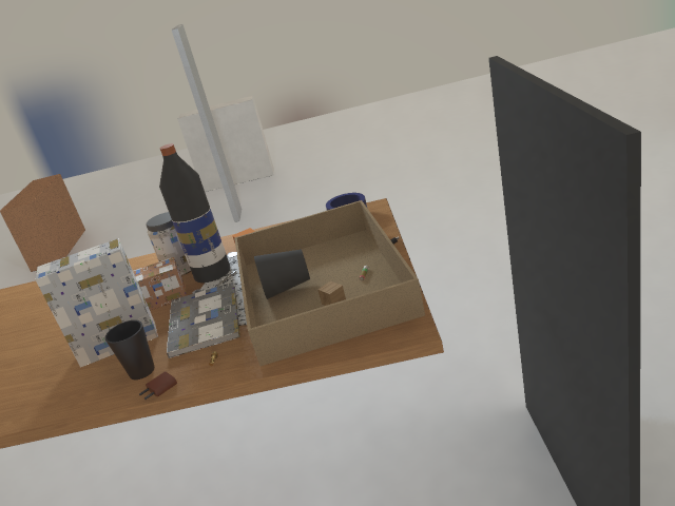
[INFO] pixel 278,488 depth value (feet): 6.1
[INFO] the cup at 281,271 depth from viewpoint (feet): 3.9
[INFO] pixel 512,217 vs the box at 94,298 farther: pixel 512,217
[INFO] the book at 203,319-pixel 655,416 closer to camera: book at 203,319
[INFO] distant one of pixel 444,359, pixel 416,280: pixel 444,359
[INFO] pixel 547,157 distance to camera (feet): 4.0
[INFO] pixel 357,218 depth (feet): 4.6
